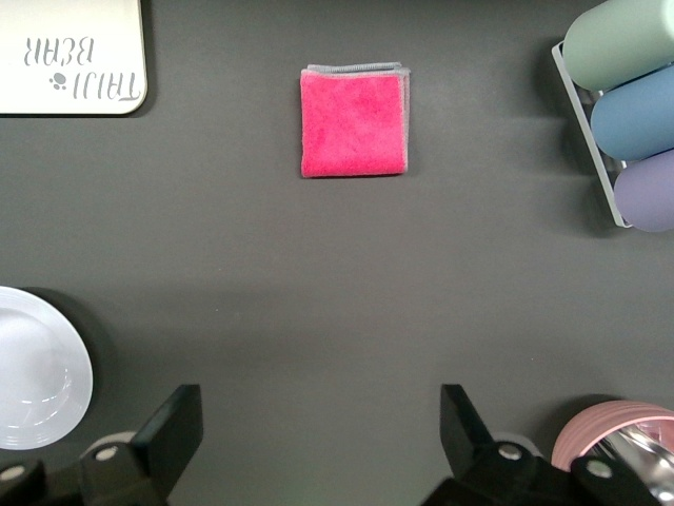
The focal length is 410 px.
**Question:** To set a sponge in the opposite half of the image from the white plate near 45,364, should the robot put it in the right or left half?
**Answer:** right

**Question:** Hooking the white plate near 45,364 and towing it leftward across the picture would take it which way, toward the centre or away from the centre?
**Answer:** away from the centre

